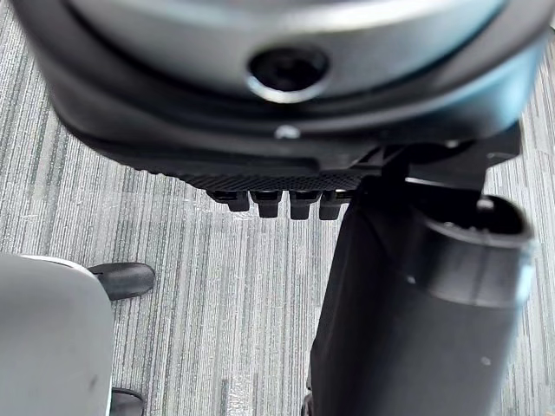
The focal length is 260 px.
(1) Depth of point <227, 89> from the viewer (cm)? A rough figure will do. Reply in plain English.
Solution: Point <227, 89> lies at roughly 5 cm from the camera.
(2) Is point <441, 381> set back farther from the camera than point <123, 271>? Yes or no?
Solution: no
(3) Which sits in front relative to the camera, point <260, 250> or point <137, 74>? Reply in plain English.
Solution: When point <260, 250> and point <137, 74> are compared by distance to the camera, the closer is point <137, 74>.
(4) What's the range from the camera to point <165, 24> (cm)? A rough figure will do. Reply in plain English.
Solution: The depth at point <165, 24> is 4 cm.
